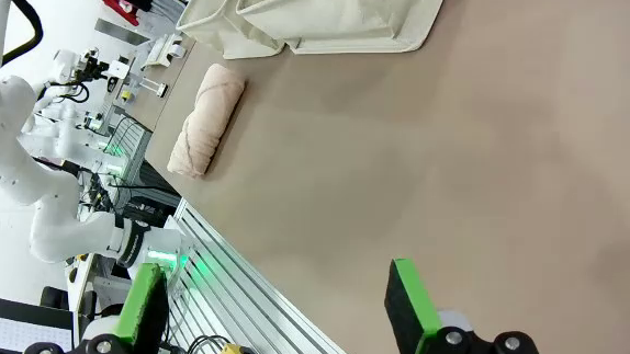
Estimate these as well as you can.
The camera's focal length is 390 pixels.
Operator: Do you know how wide the cream towel at 221,89 is?
Robot: My estimate is 7.3 cm.
Operator: Can u tell how long the cream towel at 221,89 is
Robot: It's 20.7 cm long.
Operator: Please report the distance between the lens and the cream towel at 221,89.
Robot: The cream towel at 221,89 sits about 68.8 cm away.
